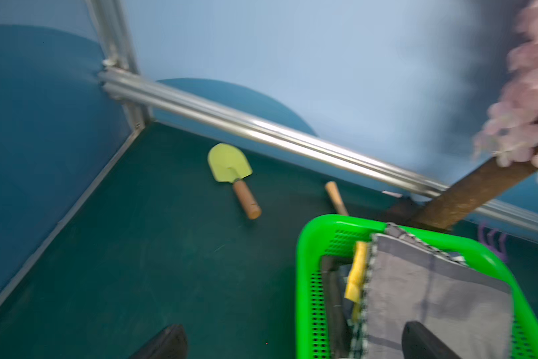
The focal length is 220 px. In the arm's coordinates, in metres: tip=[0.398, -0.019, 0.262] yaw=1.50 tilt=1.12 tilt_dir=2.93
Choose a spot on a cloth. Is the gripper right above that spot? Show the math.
Cloth: pixel (422, 285)
Going straight down, the gripper lands at: (243, 347)
Error right in the picture ~ 0.223 m
Error up in the picture ~ 0.062 m
Picture right, in the arm's axes = (cos(yaw), sin(yaw)) = (cos(1.50), sin(1.50)) = (0.071, 0.997)
Picture up, in the arm's axes = (-sin(yaw), cos(yaw)) = (-0.997, 0.071)
Move = error right * picture right + error up * picture up = 0.223 * (0.071, 0.997) + 0.062 * (-0.997, 0.071) = (-0.046, 0.227) m
Goal = tip + move = (0.398, -0.019) + (-0.046, 0.227) = (0.352, 0.208) m
Length of the move = sqrt((-0.046)**2 + 0.227**2) = 0.232 m
Lined up (within 0.02 m)? 0.232 >= 0.02, so no
